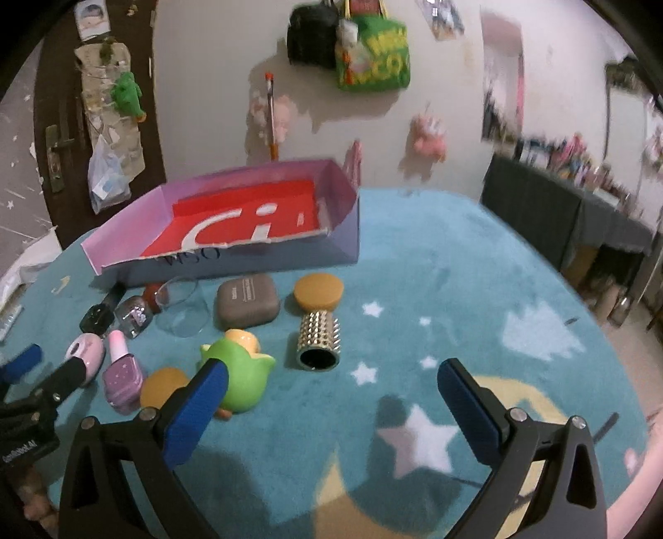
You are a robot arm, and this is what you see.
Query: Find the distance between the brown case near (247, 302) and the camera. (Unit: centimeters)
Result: The range from the camera to the brown case near (247, 302) is 17.8 centimeters.
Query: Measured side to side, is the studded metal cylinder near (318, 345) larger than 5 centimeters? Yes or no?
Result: No
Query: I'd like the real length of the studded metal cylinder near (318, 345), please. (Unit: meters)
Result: In the real world, the longest dimension of the studded metal cylinder near (318, 345) is about 0.038 meters.
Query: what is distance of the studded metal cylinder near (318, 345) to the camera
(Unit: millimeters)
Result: The range from the camera to the studded metal cylinder near (318, 345) is 139 millimeters.
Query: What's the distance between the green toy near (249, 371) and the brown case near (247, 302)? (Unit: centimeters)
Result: The brown case near (247, 302) lies at a distance from the green toy near (249, 371) of about 6.7 centimeters.
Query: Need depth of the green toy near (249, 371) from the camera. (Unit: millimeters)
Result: The range from the camera to the green toy near (249, 371) is 123 millimeters.
